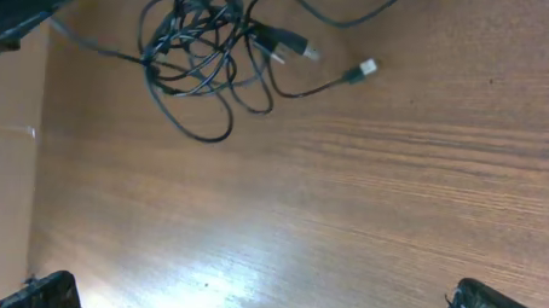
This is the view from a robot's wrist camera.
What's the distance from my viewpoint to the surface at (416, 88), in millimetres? about 341 millimetres
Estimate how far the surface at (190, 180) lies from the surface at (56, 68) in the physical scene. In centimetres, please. about 56.0 centimetres
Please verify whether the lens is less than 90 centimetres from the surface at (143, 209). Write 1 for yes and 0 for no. 1
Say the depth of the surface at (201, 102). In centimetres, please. about 53.0 centimetres
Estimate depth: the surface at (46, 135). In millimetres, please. about 885 millimetres
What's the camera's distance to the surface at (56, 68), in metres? about 0.875 metres
